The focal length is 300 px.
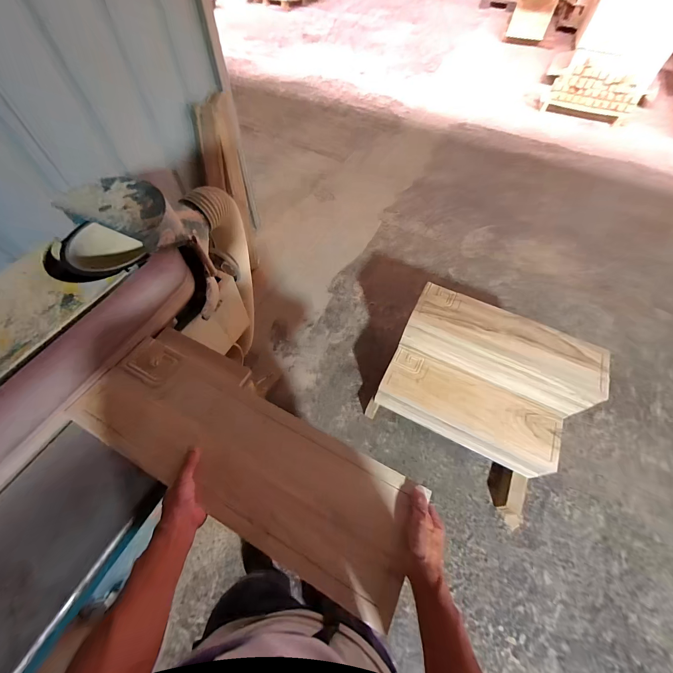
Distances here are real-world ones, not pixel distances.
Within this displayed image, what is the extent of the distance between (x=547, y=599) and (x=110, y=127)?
2442 millimetres

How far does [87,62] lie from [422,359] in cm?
167.8

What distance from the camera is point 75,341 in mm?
569

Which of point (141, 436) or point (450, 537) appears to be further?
point (450, 537)

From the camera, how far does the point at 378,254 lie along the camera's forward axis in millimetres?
2078

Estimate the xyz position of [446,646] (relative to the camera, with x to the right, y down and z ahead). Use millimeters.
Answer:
(139, 391, 374)

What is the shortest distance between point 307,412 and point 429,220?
5.702 feet

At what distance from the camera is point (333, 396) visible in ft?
4.95

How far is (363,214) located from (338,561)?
7.310 feet

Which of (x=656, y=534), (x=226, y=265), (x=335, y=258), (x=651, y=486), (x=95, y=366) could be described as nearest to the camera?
(x=95, y=366)

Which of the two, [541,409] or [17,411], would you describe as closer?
[17,411]

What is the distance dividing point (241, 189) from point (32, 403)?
5.061ft

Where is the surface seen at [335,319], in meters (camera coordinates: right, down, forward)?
(-0.006, -0.104, 1.780)

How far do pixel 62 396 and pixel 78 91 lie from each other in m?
1.18

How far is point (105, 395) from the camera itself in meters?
0.62

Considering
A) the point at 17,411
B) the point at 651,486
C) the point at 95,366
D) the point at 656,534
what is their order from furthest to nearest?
the point at 651,486 > the point at 656,534 > the point at 95,366 > the point at 17,411

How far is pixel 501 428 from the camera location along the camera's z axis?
1.17 metres

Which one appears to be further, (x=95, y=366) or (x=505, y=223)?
(x=505, y=223)

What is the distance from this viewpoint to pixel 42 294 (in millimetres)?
566

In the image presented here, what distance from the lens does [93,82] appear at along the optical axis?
3.614ft

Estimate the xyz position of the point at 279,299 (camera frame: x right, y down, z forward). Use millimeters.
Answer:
(-385, -251, 1991)

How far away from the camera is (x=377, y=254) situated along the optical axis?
6.821 feet

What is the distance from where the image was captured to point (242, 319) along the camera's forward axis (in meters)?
1.07
